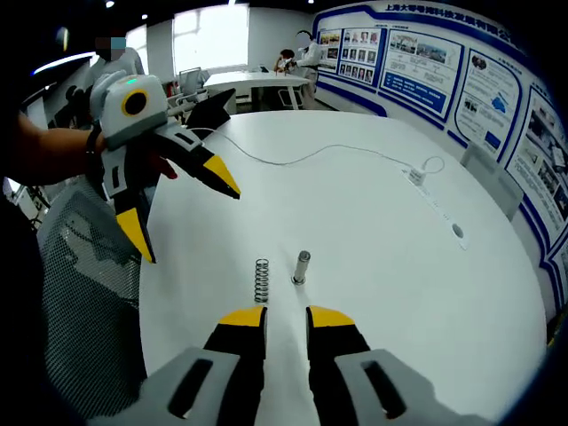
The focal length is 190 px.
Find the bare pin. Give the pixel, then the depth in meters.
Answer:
(302,266), 0.182 meters

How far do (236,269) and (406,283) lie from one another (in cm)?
23.3

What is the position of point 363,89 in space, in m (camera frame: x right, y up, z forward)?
(1.222, 2.095, 2.291)

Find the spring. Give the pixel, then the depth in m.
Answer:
(262, 280), 0.212 m

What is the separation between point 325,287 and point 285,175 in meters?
0.23

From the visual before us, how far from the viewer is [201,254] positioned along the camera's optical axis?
0.23 meters

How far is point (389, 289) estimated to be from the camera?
21.0 cm

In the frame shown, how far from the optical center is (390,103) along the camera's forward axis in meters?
1.94

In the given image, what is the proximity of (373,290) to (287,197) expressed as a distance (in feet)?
0.65

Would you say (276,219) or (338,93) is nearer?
(276,219)

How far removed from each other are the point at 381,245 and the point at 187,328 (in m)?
0.29

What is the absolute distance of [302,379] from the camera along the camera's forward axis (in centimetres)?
13.9

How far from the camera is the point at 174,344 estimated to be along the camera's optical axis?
147mm

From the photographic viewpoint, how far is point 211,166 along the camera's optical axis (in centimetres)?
16.0

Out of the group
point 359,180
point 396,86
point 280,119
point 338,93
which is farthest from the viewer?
point 338,93

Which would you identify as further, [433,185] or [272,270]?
[433,185]

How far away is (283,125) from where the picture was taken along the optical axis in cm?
54.4

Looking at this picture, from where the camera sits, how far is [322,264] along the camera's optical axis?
235mm

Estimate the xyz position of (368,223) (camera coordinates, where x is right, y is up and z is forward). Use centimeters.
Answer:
(13.4, -0.6, 28.8)
